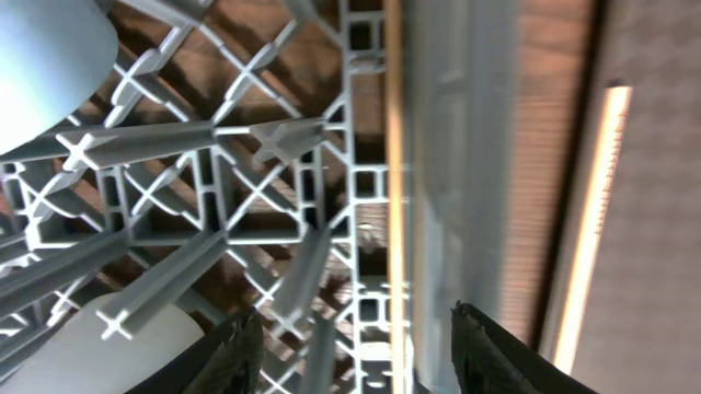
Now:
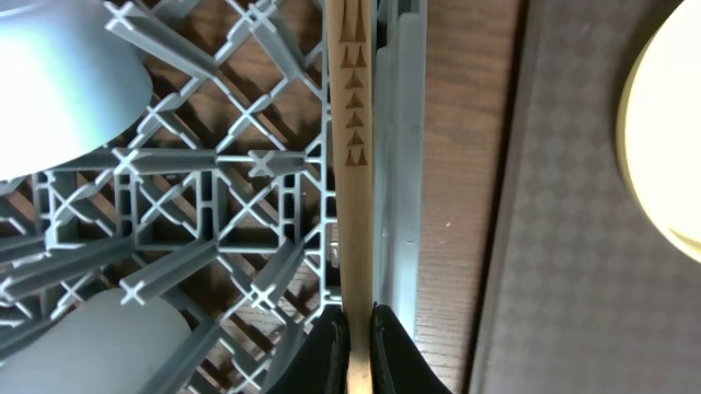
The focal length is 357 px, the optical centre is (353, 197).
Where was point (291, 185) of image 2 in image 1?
[310, 160]
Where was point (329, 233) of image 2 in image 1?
[358, 215]
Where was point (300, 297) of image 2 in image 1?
[328, 287]
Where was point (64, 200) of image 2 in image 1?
[37, 194]
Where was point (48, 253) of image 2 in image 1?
[33, 254]
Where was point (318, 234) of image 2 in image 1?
[346, 218]
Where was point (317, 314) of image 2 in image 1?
[351, 310]
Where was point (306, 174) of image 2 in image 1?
[327, 145]
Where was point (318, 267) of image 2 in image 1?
[348, 257]
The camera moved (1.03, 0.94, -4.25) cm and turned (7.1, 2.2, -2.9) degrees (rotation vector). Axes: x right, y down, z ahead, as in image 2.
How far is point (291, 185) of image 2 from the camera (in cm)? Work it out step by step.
In image 1: (310, 160)
Lens distortion: small
Without the rotation = (310, 160) rotated by (-7.1, -2.2, 2.9) degrees = (297, 202)
Disparity in y = 202 - 185 = 17 px
Pixels from centre = 202 - 197 = 5 px
Depth = (focal length * move down - pixels from centre * move ahead) / disparity = (357 * 0.94 - 5 * (-4.25)) / 17 = (335.58 - (-21.25)) / 17 = 356.83 / 17 = 21.0 cm
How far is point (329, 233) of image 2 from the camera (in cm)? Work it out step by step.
In image 1: (358, 215)
Lens distortion: small
Without the rotation = (358, 215) rotated by (-7.1, -2.2, 2.9) degrees = (342, 260)
Disparity in y = 260 - 233 = 27 px
Pixels from centre = 260 - 197 = 63 px
Depth = (focal length * move down - pixels from centre * move ahead) / disparity = (357 * 0.94 - 63 * (-4.25)) / 27 = (335.58 - (-267.75)) / 27 = 603.33 / 27 = 22.3 cm
